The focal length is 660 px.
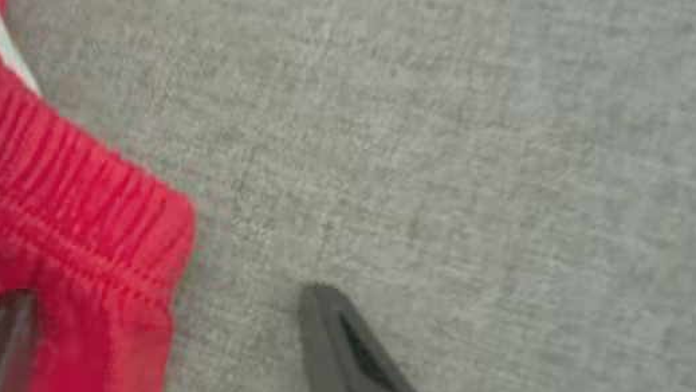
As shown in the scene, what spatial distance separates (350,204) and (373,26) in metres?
0.032

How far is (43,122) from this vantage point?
9.1cm

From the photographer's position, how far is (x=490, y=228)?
0.106 m

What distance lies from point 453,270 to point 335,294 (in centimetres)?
1.7

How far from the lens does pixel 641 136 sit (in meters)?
0.113

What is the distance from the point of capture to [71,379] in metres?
0.089

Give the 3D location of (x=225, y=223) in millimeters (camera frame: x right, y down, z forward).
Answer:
(-19, 4, 104)

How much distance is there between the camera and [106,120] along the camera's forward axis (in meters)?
0.110

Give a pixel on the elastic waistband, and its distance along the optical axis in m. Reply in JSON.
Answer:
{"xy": [38, 148], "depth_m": 0.090}

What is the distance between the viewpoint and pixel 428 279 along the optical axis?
10.3 centimetres

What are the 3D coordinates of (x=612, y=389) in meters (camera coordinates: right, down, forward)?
(0.034, 0.026, 0.099)

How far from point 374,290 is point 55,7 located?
7.9cm

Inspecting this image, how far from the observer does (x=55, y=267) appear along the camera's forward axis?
9.1 cm

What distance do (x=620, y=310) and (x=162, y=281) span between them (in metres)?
0.063

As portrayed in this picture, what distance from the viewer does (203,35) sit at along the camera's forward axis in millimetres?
117
